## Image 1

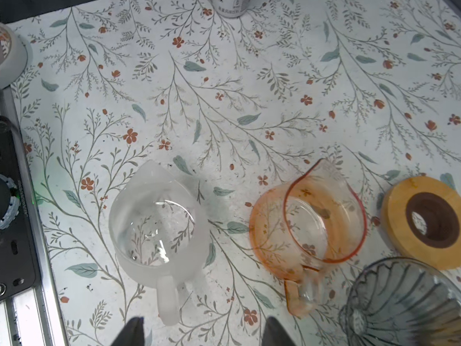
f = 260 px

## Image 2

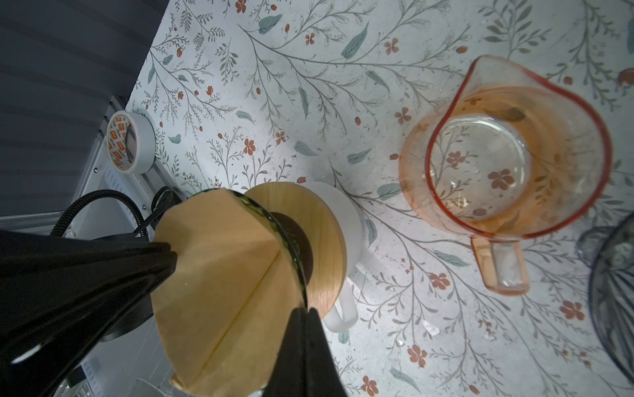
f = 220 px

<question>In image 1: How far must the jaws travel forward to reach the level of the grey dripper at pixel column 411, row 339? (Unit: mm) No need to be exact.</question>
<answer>102</answer>
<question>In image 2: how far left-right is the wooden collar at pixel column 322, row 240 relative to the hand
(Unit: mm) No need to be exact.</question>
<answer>right 12</answer>
